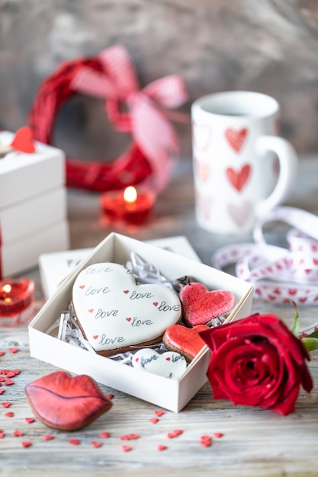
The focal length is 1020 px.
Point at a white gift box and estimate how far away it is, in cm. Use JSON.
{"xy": [119, 369], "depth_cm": 82.4}
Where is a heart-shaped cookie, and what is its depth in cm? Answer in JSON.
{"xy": [121, 308], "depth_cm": 85.8}
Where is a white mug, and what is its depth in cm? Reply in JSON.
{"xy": [239, 161], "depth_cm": 104.5}
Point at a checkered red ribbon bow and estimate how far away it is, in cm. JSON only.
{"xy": [137, 106], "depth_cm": 115.6}
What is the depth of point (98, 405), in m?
0.805
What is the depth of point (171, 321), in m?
0.862
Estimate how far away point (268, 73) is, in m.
1.187
